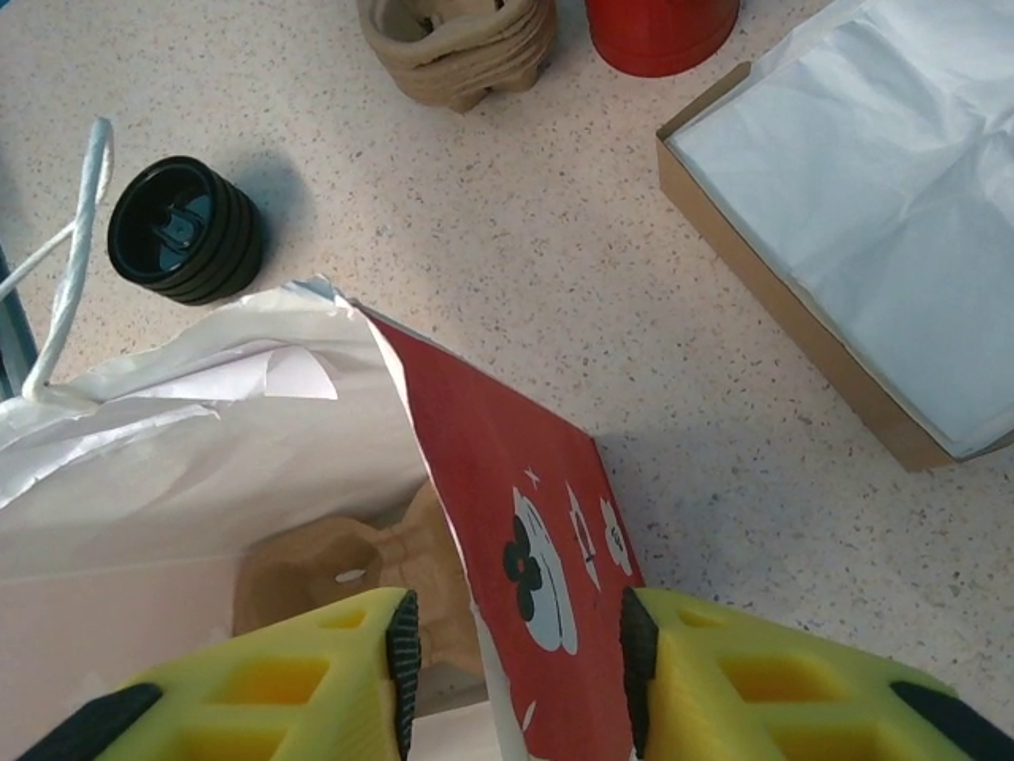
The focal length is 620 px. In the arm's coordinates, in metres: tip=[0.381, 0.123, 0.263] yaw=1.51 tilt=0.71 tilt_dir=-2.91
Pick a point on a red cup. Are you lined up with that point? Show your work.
Red cup: at (645, 38)
Going straight down, the gripper lands at: (569, 586)
Gap right in the image: about 0.026 m
Gap up in the image: about 0.285 m
Image right, in the arm's axes = (cos(yaw), sin(yaw)) = (cos(1.51), sin(1.51)) = (0.061, 0.998)
Image up, in the arm's axes = (-sin(yaw), cos(yaw)) = (-0.998, 0.061)
Move = gap right * image right + gap up * image up = 0.026 * (0.061, 0.998) + 0.285 * (-0.998, 0.061) = (-0.283, 0.043) m
Goal = tip + move = (0.381, 0.123) + (-0.283, 0.043) = (0.098, 0.166) m
Distance to move = sqrt((-0.283)^2 + 0.043^2) = 0.286 m
Lined up (within 0.02 m)? 0.286 >= 0.02, so no
